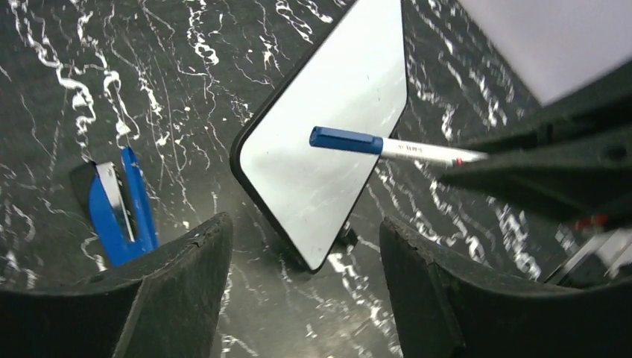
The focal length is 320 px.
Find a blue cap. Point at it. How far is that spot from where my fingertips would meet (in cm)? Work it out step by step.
Where the fingertips would meet: at (305, 220), depth ≈ 14.9 cm
Blue cap: at (330, 138), depth ≈ 17.8 cm
Ahead = object depth - fingertip depth = 17.8 - 14.9 = 2.9 cm
Right of the fingertips ≈ 1.4 cm
Down from the fingertips ≈ -4.2 cm
Total distance = √(ahead² + right² + down²) = √(2.9² + 1.4² + (-4.2)²) = 5.3 cm
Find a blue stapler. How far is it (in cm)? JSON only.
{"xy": [110, 194], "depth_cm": 33.1}
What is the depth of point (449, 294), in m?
0.075
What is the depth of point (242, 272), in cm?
36.1
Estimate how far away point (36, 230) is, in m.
0.324
